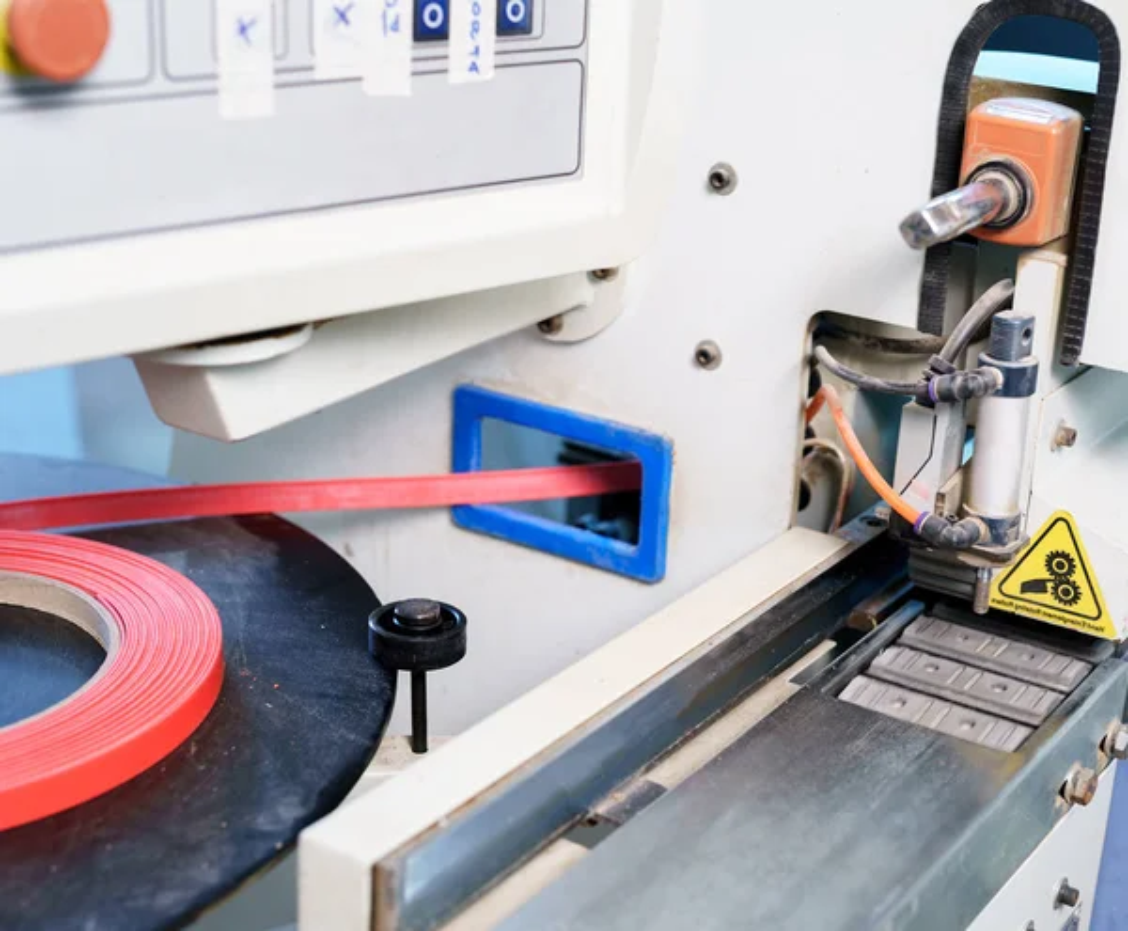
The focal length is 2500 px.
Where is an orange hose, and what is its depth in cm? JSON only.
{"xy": [860, 452], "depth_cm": 133.9}
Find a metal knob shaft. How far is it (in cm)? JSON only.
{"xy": [967, 209], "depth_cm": 124.9}
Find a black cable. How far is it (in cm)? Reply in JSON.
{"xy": [861, 377], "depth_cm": 134.7}
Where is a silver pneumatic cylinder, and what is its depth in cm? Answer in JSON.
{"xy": [1004, 431], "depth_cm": 127.8}
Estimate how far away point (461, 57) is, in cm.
121.4
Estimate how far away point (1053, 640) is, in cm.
137.3
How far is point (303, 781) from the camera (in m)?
1.188
